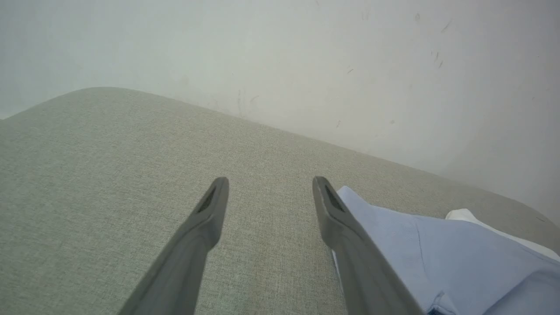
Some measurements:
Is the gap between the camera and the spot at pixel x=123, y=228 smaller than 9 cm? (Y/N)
N.
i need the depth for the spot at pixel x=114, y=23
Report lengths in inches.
Estimated at 19.0 in.
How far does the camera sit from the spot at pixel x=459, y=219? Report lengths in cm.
Around 27.8 cm.
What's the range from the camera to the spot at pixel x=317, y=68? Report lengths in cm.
49.8 cm, roughly.
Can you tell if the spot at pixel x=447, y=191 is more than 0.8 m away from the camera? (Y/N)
N.
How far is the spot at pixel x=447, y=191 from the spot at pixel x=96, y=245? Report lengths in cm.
Straight line: 51.4 cm.
